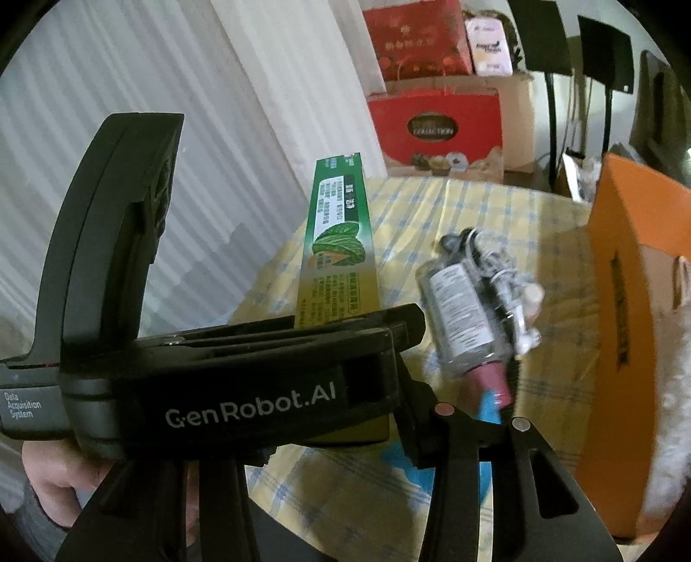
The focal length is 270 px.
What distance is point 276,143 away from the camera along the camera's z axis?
35.0 cm

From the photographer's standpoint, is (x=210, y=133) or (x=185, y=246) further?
(x=185, y=246)

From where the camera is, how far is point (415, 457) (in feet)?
0.207

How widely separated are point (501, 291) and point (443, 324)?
4.9 cm

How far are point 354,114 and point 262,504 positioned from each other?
0.575 metres

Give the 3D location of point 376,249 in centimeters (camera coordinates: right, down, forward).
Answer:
(4.1, -4.0, 27.8)

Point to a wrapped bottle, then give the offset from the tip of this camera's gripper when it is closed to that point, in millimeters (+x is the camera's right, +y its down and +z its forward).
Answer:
[466, 320], offset (85, -14, 33)

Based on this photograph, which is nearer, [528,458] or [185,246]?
[528,458]

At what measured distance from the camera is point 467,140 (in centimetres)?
47.2

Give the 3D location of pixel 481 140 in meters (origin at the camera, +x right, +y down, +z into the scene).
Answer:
(0.313, -0.319, 0.453)

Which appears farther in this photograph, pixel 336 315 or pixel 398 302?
pixel 398 302

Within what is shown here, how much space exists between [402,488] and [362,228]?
0.169 meters

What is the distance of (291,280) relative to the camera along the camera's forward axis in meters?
0.297

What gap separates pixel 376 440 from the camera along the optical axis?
0.086m

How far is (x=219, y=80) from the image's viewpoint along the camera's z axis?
0.865 ft

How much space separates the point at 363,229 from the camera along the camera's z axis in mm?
153

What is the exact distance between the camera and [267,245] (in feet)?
1.720

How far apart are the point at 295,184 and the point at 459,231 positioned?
0.280 meters
